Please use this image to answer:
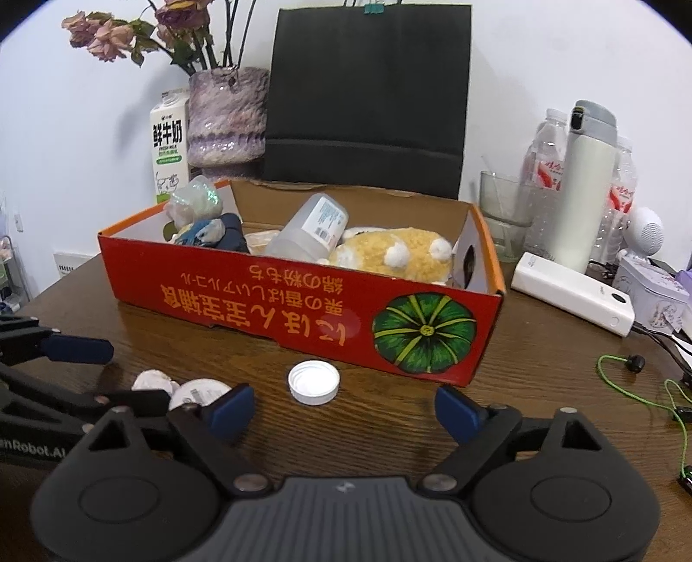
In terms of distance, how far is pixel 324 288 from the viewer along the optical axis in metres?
0.18

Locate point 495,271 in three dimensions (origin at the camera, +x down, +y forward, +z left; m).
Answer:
(-0.024, 0.178, -0.089)

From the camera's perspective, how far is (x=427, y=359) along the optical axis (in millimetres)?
191

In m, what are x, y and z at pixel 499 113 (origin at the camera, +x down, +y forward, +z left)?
(-0.296, 0.375, -0.228)

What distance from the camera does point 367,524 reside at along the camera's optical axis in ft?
0.15

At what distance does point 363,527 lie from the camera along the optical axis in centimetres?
4.4

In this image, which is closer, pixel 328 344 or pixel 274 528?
pixel 274 528

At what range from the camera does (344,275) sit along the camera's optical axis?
0.568ft

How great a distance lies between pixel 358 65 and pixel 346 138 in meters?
0.10

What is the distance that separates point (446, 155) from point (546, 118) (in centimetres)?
20.4

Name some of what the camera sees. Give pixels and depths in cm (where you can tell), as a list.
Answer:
- white power bank (571, 294): 27.5 cm
- glass (504, 214)
- black bag (368, 95): 32.3 cm
- white bottle cap (314, 383): 18.4 cm
- plastic bottle (309, 234): 23.0 cm
- white flask (584, 190): 27.6 cm

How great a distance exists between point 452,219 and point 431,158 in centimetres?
7.7

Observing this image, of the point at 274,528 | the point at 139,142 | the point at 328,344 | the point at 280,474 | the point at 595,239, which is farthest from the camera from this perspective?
the point at 139,142

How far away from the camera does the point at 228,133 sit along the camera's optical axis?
1.215 feet

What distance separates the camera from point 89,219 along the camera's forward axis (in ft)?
2.21

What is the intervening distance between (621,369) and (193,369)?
35.5 centimetres

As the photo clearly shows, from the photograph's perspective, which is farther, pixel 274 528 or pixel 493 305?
pixel 493 305

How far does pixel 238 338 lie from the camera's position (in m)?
0.23
